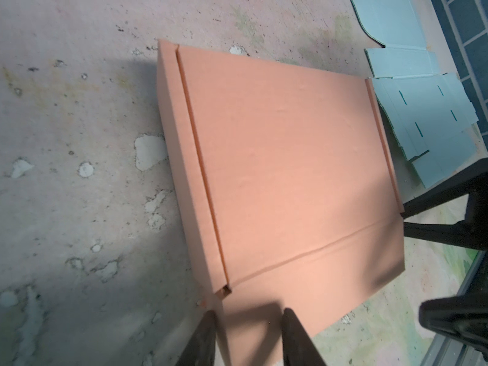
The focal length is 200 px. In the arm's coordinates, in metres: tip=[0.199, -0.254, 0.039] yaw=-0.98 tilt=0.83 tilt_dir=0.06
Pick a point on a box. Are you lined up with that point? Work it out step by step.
Box: pixel (288, 196)
Where the gripper would land if it went straight down: (245, 319)
Offset right in the picture ≈ 0.022 m
Offset up in the picture ≈ 0.055 m
Picture right, in the arm's axes = (cos(yaw), sin(yaw)) = (cos(-0.98), sin(-0.98)) = (0.557, -0.830)
Picture up, in the arm's axes = (-sin(yaw), cos(yaw)) = (0.830, 0.557)
Move = offset right × picture right + offset up × picture up = 0.022 × (0.557, -0.830) + 0.055 × (0.830, 0.557) = (0.058, 0.012) m
Goal = tip + move = (0.199, -0.254) + (0.058, 0.012) = (0.257, -0.242) m
Length of the move = √(0.058² + 0.012²) = 0.059 m
Lined up (within 0.02 m)? 0.059 ≥ 0.02, so no
